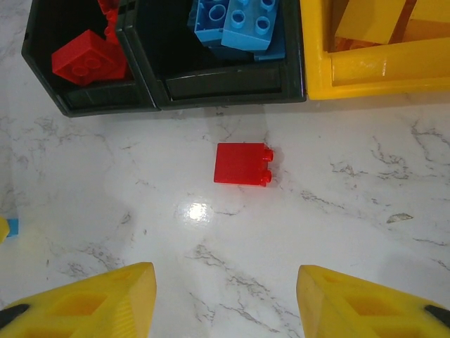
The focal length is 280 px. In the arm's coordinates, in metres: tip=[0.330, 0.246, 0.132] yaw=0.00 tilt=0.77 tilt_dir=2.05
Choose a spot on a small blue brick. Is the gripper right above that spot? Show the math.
Small blue brick: at (249, 24)
Spot straight below the gripper: (294, 256)
Gap right in the image ~ -0.007 m
Gap up in the image ~ 0.144 m
Image right, in the arm's axes = (cos(yaw), sin(yaw)) = (cos(0.00), sin(0.00)) = (1.000, 0.000)
Image up, in the arm's axes = (-sin(yaw), cos(yaw)) = (0.000, 1.000)
Move = gap right * image right + gap up * image up = -0.007 * (1.000, 0.000) + 0.144 * (0.000, 1.000) = (-0.007, 0.144) m
New position = tip + move = (0.330, 0.246) + (-0.007, 0.144) = (0.323, 0.390) m
Distance to move = sqrt((-0.007)**2 + 0.144**2) = 0.144 m
Lined up (within 0.02 m)? 0.144 >= 0.02, so no
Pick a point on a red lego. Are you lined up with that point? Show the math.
Red lego: at (241, 162)
Spot straight below the gripper: (294, 256)
Gap right in the image ~ -0.032 m
Gap up in the image ~ 0.069 m
Image right, in the arm's axes = (cos(yaw), sin(yaw)) = (cos(0.00), sin(0.00)) = (1.000, 0.000)
Image up, in the arm's axes = (-sin(yaw), cos(yaw)) = (0.000, 1.000)
Move = gap right * image right + gap up * image up = -0.032 * (1.000, 0.000) + 0.069 * (0.000, 1.000) = (-0.032, 0.069) m
New position = tip + move = (0.330, 0.246) + (-0.032, 0.069) = (0.298, 0.315) m
Distance to move = sqrt((-0.032)**2 + 0.069**2) = 0.076 m
Lined up (within 0.02 m)? 0.076 >= 0.02, so no
